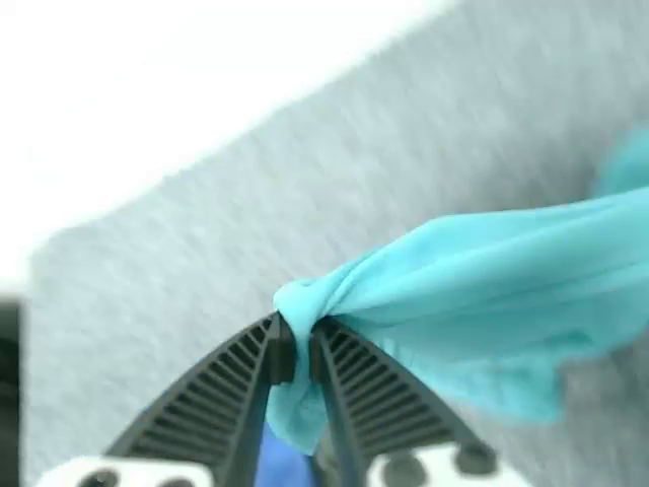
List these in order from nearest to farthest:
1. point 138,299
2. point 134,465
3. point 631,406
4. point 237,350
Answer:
point 134,465 < point 237,350 < point 631,406 < point 138,299

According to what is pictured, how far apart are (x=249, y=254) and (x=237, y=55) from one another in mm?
188

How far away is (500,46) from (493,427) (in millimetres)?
278

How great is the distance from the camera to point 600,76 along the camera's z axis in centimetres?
33.2

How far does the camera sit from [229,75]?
428 millimetres

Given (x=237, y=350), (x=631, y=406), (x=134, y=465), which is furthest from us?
(x=631, y=406)

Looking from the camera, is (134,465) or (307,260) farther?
(307,260)

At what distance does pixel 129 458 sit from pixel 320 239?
0.299m

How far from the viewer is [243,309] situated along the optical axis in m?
0.375

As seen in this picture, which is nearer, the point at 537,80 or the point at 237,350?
the point at 237,350

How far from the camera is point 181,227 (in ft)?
1.343

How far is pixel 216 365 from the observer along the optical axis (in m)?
0.104

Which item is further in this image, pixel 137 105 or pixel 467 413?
pixel 137 105

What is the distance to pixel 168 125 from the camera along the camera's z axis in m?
0.436

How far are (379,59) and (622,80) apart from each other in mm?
178

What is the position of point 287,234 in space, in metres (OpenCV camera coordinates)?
(-0.023, -0.004, 0.381)

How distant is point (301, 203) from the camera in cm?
38.3

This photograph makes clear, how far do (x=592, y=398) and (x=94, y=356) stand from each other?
0.379 meters

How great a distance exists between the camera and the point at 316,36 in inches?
16.01

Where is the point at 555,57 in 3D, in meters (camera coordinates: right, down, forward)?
(0.178, -0.135, 0.344)

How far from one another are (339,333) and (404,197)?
0.826ft

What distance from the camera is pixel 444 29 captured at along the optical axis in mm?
374

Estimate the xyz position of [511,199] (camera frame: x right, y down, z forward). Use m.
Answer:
(0.142, -0.029, 0.335)
